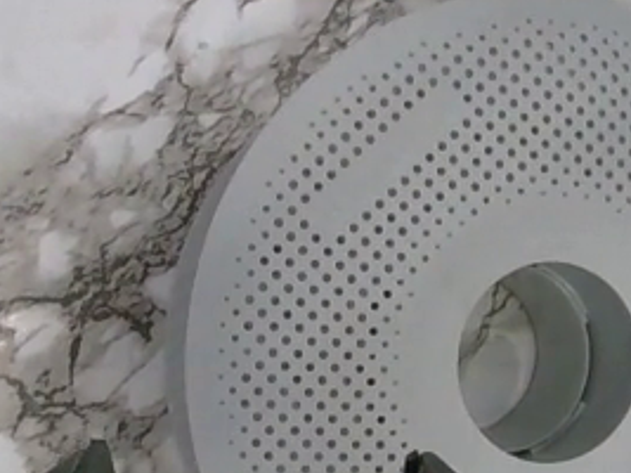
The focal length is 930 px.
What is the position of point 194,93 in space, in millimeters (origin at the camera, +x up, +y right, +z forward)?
(44, -38, 300)

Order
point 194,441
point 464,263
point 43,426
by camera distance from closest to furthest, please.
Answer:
point 194,441
point 464,263
point 43,426

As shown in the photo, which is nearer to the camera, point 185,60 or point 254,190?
point 254,190

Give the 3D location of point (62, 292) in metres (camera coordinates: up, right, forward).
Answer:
(-0.017, -0.078, 0.285)

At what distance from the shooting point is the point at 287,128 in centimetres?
23.7

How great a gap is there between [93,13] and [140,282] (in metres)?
0.084

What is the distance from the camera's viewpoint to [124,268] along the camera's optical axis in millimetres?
290

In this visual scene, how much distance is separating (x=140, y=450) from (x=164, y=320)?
1.65 inches

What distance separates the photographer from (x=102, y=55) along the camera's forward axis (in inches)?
11.59

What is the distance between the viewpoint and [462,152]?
0.812 feet

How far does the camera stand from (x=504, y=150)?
25.0cm

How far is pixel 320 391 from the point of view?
23.3 cm

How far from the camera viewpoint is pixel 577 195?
0.255 m

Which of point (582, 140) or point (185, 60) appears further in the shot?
point (185, 60)

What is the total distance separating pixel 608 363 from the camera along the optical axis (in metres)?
0.275

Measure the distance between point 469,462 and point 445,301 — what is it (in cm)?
4.3

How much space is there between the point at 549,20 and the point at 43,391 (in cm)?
18.1

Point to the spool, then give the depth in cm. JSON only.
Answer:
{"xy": [528, 337], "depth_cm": 32.0}
